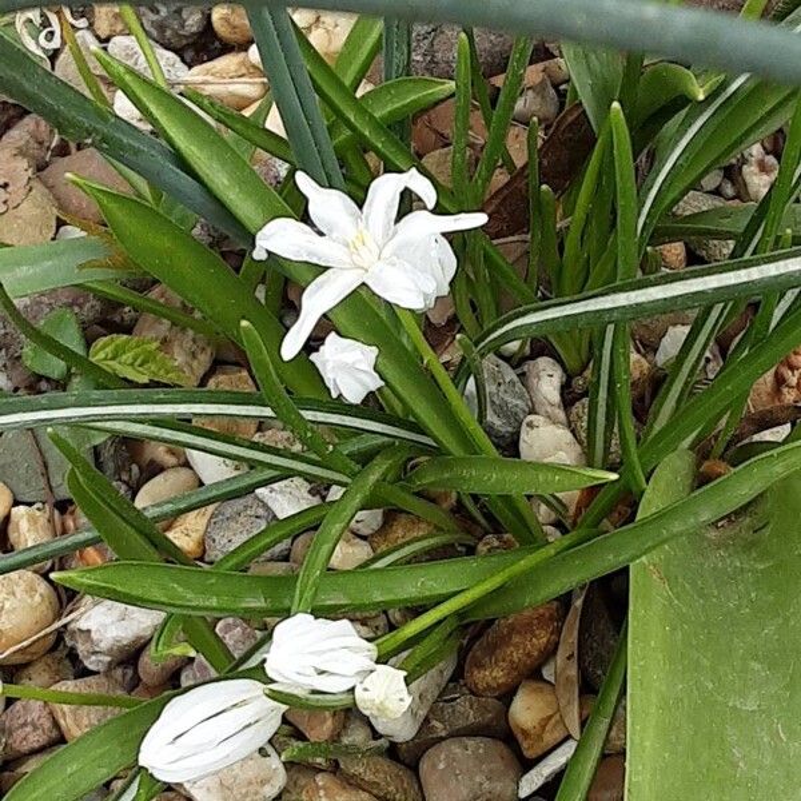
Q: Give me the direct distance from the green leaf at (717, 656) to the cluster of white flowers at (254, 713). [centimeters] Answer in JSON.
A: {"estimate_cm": 7.8}
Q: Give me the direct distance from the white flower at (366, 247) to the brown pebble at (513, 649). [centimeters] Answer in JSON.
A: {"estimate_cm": 12.9}
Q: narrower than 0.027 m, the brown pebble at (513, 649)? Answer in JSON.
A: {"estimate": true}
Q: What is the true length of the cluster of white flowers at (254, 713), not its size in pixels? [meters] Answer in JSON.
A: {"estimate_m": 0.038}
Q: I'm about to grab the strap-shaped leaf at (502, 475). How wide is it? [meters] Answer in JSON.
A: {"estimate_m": 0.006}
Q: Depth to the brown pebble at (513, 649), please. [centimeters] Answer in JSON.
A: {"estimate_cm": 37.2}
